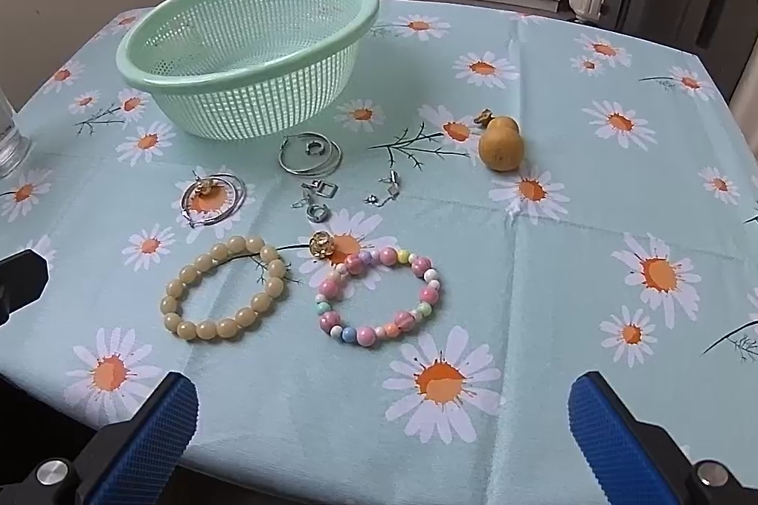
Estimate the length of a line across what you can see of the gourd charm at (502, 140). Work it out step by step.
Actual span ≈ 3.0 cm
Edge pixels: (478, 142), (523, 139)
Apparent span = √((523 - 478)² + (142 - 139)²) = 45 px
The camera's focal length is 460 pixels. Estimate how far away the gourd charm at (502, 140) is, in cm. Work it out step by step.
Depth = focal length × actual span / apparent span = 460 × 3.0 / 45 = 30.7 cm
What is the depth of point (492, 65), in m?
0.390
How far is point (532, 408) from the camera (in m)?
0.211
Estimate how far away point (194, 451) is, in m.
0.202
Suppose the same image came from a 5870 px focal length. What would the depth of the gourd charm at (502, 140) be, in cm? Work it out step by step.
Depth = focal length × actual span / apparent span = 5870 × 3.0 / 45 = 391.3 cm
